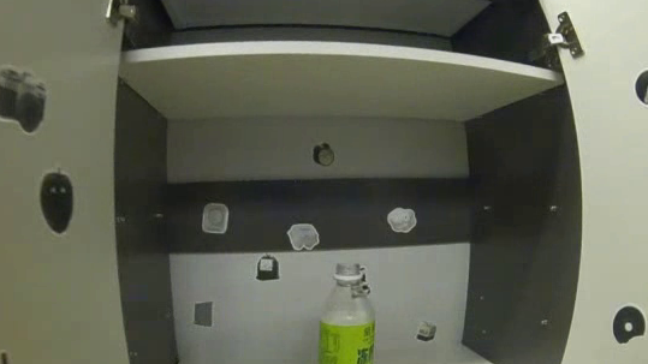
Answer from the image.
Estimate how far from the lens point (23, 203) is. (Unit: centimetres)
14.5 centimetres.

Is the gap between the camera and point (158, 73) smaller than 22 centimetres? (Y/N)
N.

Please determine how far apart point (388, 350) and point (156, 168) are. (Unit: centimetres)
48.3 centimetres.

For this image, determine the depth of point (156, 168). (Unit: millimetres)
475 millimetres.

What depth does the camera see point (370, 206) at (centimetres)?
58.6 centimetres.

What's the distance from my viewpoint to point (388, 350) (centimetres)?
57.3 centimetres.

